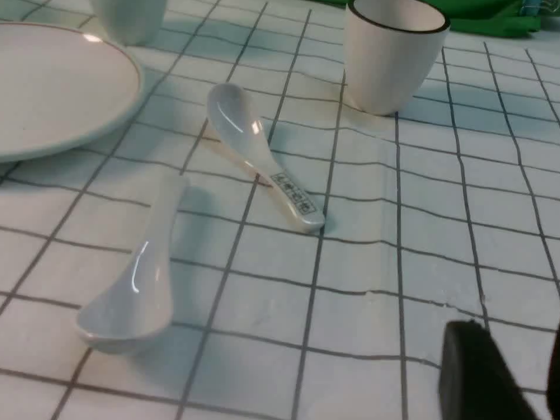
Question: From this vantage point, how far off is pixel <354, 222> (cm)? A rough figure will do. Leave out the unit.
Answer: 33

Question: How far off is pixel <354, 222> from pixel <71, 287> (cm)? A rough figure will do. Leave out the unit.
Answer: 16

Question: Camera distance of pixel <550, 62> (cm)? A rough figure will do. Leave out the unit.
Answer: 55

Question: What's the depth to pixel <523, 219> (cm)? A rough figure will do. Leave out the unit.
Answer: 35

Question: Please identify which of pixel <62, 262> and pixel <278, 139> is nearest the camera.
Answer: pixel <62, 262>

